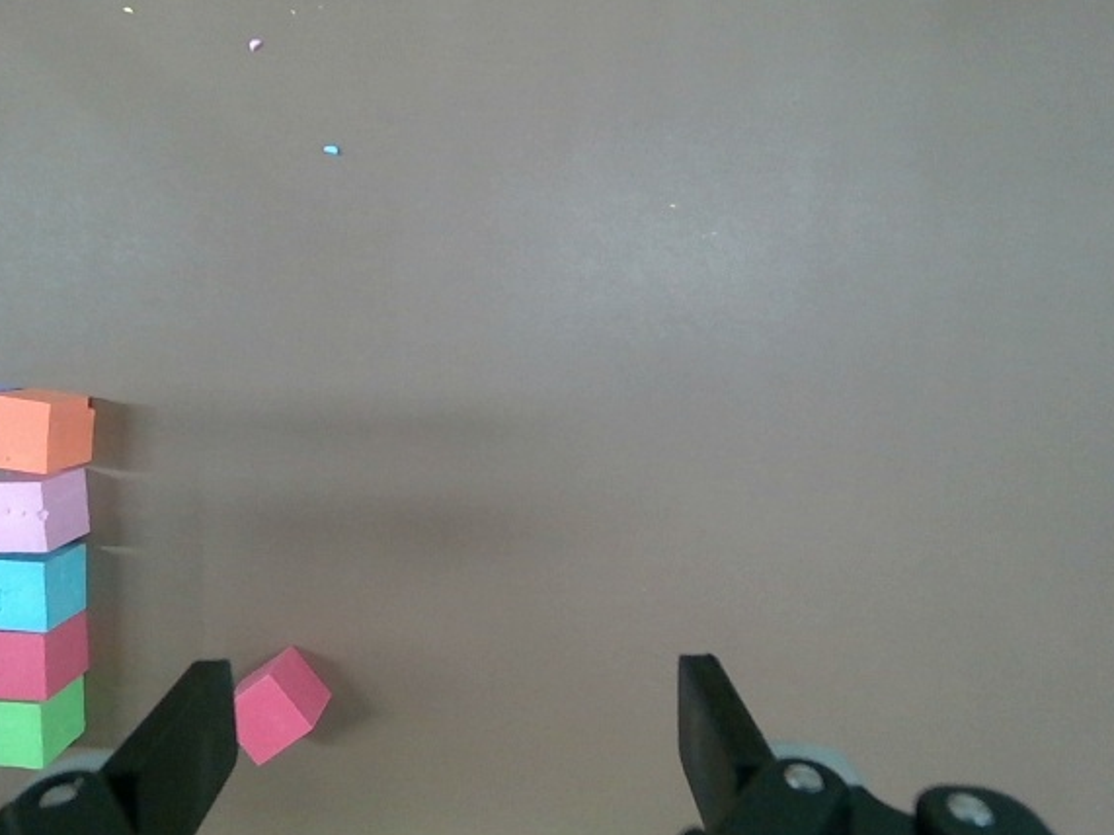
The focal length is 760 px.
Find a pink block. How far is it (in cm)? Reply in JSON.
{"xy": [279, 699], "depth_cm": 62.1}
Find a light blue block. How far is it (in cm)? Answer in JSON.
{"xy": [28, 592], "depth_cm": 62.5}
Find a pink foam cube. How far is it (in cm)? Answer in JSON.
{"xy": [28, 516], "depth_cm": 61.6}
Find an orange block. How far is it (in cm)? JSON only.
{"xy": [32, 428], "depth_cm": 60.5}
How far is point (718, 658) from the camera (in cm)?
65.5
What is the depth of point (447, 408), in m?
0.647
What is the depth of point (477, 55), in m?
0.614
